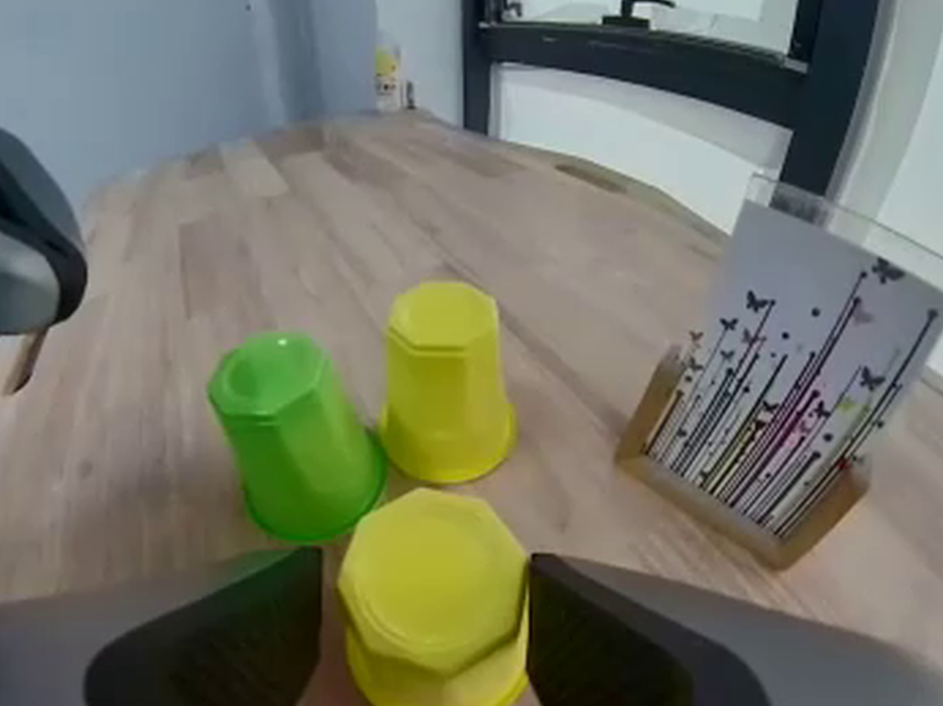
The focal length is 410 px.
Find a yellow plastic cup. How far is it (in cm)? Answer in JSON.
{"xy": [448, 429], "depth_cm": 18.2}
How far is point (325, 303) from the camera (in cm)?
32.0
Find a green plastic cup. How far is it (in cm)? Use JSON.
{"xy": [306, 459], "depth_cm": 15.3}
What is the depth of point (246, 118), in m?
1.510
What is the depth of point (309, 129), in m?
0.843
